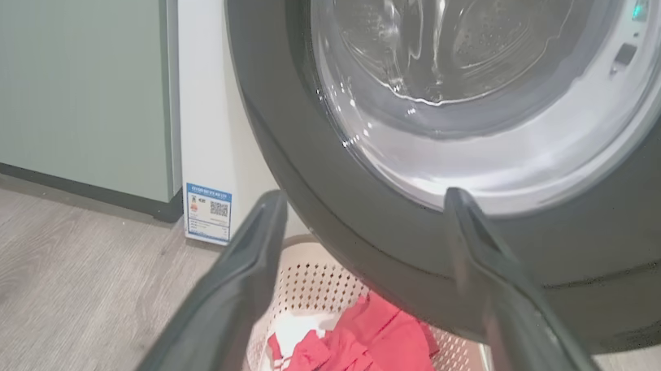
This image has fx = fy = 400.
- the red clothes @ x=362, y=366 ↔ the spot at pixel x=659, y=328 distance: 0.325 meters
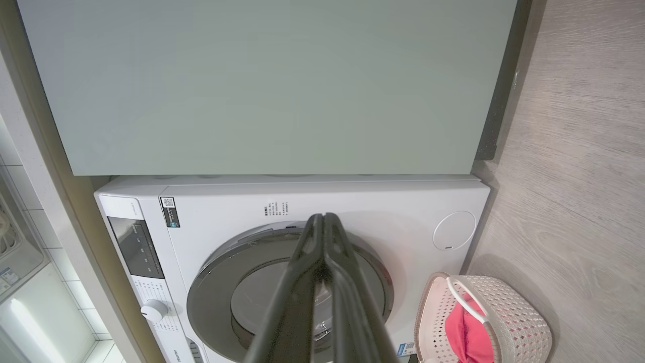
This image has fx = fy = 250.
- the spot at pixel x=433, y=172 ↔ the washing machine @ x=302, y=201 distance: 0.295 meters
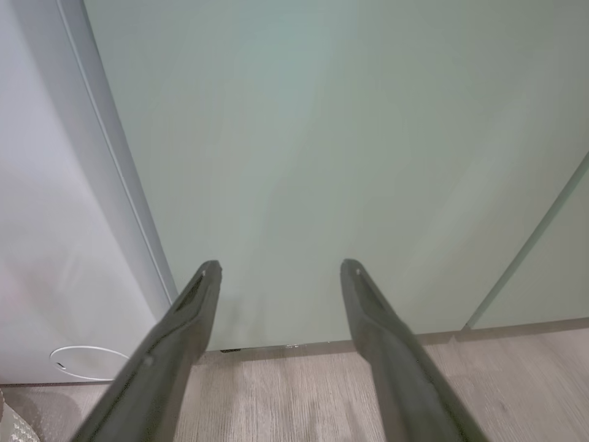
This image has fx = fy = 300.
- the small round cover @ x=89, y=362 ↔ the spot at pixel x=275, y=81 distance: 0.443 meters
